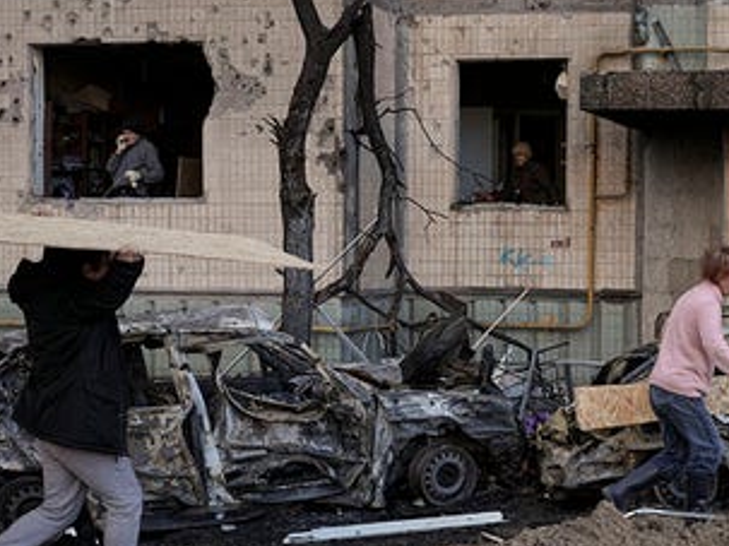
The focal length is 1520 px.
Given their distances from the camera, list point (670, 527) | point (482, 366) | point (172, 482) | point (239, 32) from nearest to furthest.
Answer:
point (670, 527), point (172, 482), point (482, 366), point (239, 32)

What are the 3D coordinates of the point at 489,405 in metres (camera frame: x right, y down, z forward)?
(0.90, 0.96, 10.92)

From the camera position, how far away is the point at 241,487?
9993 mm

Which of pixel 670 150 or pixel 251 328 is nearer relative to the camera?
pixel 251 328

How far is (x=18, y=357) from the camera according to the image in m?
9.64

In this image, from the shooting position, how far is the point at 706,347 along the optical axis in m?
8.88

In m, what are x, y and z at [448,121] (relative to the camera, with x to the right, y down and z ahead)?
(0.91, -1.65, 16.49)

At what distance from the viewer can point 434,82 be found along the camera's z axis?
16.5 m

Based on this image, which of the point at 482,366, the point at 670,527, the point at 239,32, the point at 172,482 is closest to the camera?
the point at 670,527

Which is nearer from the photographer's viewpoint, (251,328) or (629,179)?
(251,328)

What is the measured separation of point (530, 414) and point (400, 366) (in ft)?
3.46

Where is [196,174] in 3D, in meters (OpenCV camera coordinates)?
(-1.85, -1.09, 17.06)

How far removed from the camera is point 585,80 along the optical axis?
1422 cm

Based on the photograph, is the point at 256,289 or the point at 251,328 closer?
the point at 251,328

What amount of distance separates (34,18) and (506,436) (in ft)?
25.8

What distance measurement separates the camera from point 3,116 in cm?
1621

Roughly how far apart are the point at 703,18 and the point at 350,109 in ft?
12.5

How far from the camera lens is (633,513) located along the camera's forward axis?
882 cm

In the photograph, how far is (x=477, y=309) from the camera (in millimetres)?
16217

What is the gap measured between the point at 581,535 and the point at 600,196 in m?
8.94

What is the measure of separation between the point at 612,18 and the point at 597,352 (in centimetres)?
357

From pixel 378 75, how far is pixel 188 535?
24.1ft

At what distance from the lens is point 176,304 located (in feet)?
52.0
